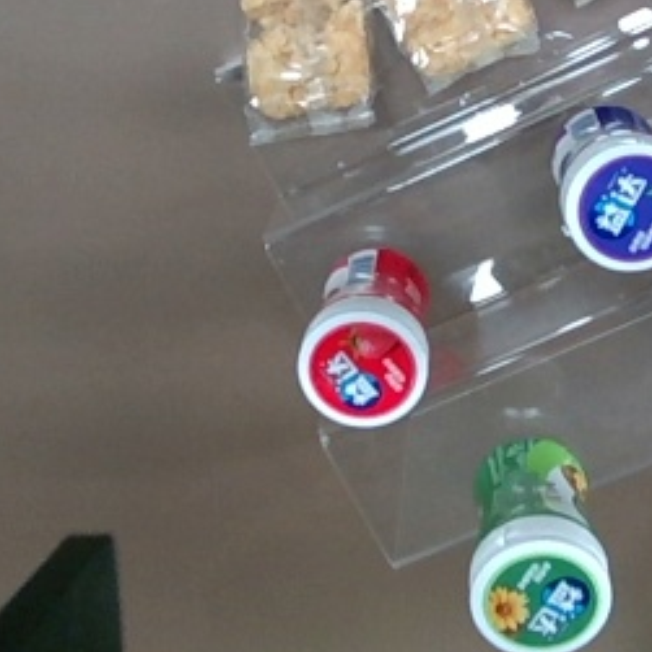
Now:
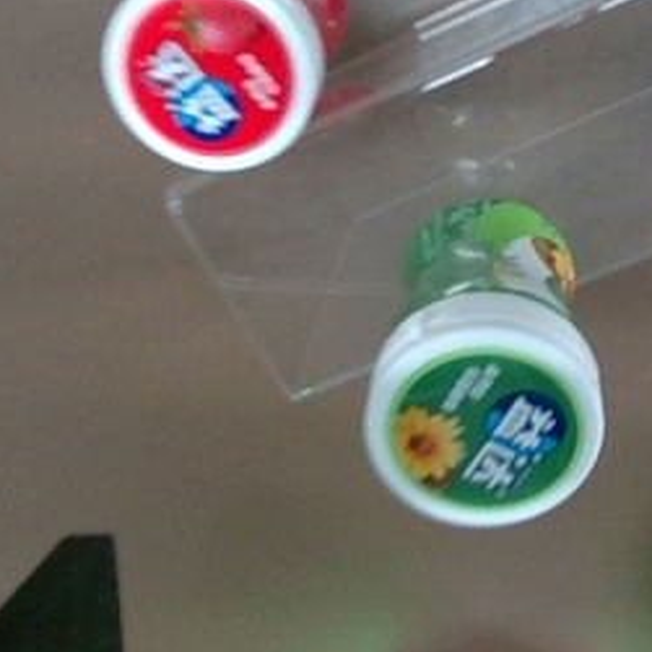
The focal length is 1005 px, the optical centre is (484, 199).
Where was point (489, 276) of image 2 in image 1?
[540, 501]
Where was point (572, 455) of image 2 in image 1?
[593, 615]
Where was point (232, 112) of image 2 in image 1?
[375, 392]
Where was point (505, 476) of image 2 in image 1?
[552, 628]
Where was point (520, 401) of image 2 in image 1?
[562, 583]
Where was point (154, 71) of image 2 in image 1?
[329, 368]
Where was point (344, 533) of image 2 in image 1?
out of view
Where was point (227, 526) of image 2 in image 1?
[302, 651]
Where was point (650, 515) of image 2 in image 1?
[635, 639]
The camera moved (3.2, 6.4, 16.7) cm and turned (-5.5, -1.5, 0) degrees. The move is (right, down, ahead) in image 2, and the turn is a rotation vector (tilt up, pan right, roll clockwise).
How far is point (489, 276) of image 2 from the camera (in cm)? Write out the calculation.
Match in image 1: (540, 501)
Lens distortion: small
With the camera's turn undone = (540, 501) rotated by (5.5, 1.5, 0) degrees = (565, 399)
Shift in y = 399 − 276 = 123 px
Pixels from centre = 399 − 199 = 200 px
Depth = (focal length × move down − pixels from centre × move ahead) / shift = (1005 × 6.4 − 200 × 16.7) / 123 = (6432 − 3340) / 123 = 3092 / 123 = 25.1 cm
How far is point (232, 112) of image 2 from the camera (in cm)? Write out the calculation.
Match in image 1: (375, 392)
Lens distortion: small
With the camera's turn undone = (375, 392) rotated by (5.5, 1.5, 0) degrees = (403, 293)
Shift in y = 293 − 112 = 181 px
Pixels from centre = 293 − 199 = 94 px
Depth = (focal length × move down − pixels from centre × move ahead) / shift = (1005 × 6.4 − 94 × 16.7) / 181 = (6432 − 1569.8) / 181 = 4862.2 / 181 = 26.9 cm
